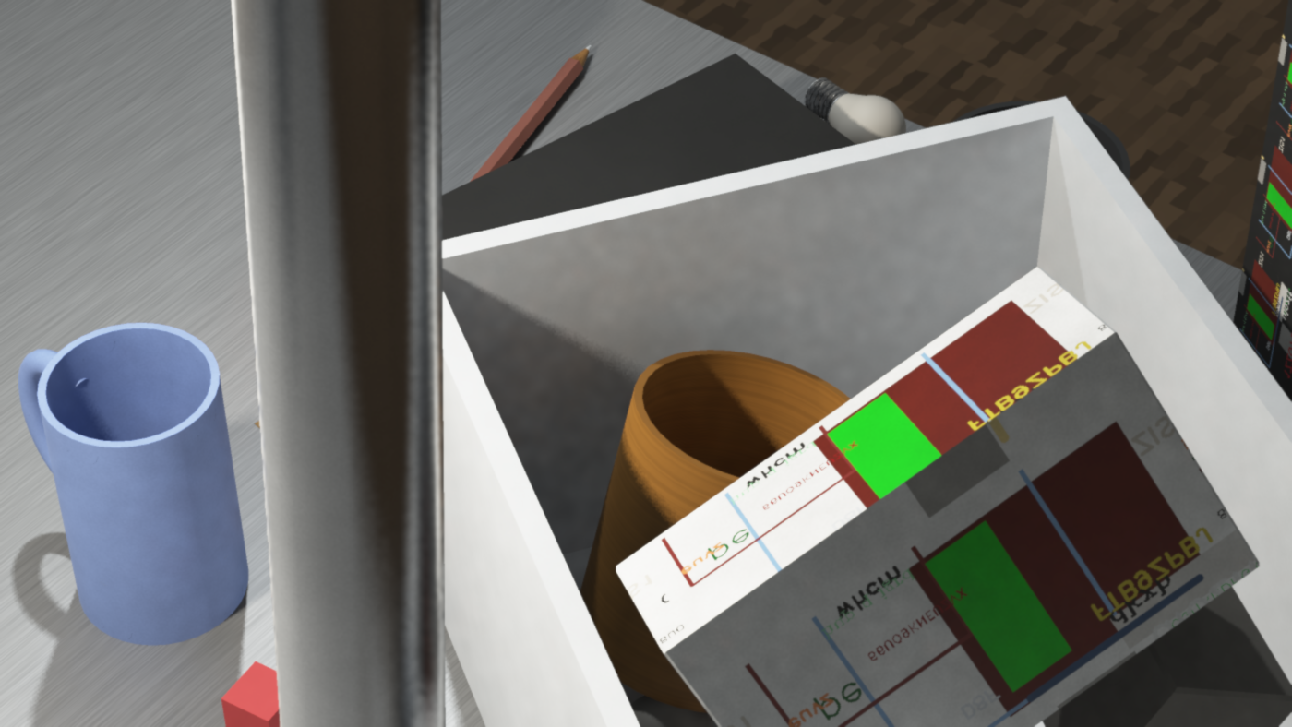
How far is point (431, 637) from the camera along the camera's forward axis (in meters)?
0.722

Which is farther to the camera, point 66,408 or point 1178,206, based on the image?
point 1178,206

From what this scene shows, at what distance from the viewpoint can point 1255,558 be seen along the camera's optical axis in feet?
2.896

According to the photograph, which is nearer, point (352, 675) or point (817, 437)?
point (352, 675)

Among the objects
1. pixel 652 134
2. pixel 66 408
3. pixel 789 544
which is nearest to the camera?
pixel 789 544

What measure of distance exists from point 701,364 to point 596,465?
0.257ft

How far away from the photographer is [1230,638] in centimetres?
93.2

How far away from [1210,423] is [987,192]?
13.8 cm

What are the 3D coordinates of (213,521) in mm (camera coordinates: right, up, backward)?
(-163, -60, -1108)

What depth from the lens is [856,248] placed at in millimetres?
1105

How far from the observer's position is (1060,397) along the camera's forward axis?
0.847m

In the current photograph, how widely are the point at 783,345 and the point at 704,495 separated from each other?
0.127 meters

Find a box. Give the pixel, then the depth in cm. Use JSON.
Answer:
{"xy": [948, 538], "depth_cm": 85.4}

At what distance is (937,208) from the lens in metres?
1.106

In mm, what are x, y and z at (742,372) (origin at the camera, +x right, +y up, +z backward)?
(36, -3, -1087)

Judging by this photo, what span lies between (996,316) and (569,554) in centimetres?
31.7

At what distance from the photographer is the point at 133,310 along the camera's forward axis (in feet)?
4.182

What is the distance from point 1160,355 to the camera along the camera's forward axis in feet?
3.453

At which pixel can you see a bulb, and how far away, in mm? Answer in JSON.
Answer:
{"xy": [855, 113], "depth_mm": 1325}
